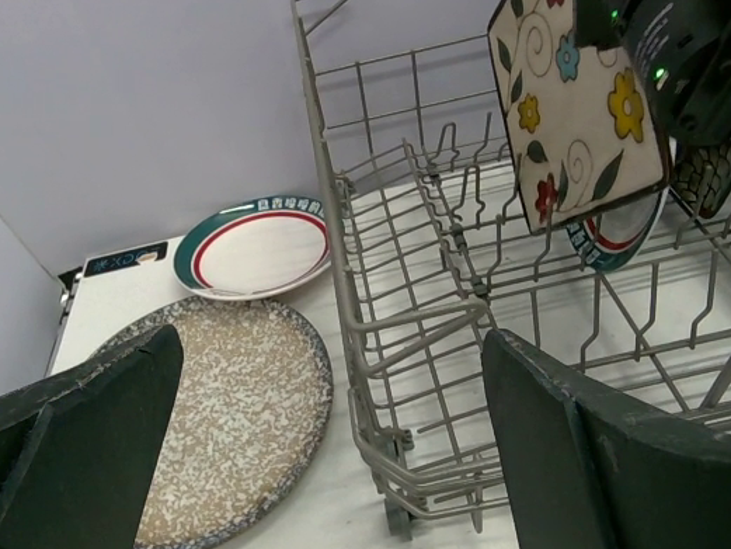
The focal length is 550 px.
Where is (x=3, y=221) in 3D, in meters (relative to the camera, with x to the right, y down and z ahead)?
(-0.433, -0.064, 0.640)

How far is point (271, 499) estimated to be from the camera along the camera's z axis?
42.8 centimetres

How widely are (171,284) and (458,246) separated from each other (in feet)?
1.099

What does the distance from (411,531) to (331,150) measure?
0.430 m

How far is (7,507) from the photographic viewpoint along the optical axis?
7.5 centimetres

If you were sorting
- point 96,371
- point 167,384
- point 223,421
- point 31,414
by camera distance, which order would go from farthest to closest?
point 223,421 > point 167,384 > point 96,371 > point 31,414

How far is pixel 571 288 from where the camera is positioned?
0.531 meters

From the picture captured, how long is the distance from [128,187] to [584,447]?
663mm

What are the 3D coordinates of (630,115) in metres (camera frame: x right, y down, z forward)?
(0.174, -0.104, 0.364)

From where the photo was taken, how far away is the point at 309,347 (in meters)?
0.530

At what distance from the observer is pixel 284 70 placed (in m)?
0.591

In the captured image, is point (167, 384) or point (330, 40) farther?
point (330, 40)

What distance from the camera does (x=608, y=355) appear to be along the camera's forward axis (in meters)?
0.473

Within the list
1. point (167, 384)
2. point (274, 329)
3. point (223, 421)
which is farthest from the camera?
point (274, 329)

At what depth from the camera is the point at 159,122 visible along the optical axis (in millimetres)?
603

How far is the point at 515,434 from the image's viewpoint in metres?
0.120

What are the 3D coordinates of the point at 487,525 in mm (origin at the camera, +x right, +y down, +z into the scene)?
(89, 184, 403)

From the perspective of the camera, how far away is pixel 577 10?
300 millimetres

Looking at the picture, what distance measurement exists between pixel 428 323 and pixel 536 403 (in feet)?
1.394

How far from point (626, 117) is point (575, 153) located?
0.067 meters

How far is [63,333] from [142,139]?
9.47 inches

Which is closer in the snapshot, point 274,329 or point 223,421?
point 223,421

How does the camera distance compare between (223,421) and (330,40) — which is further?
(330,40)
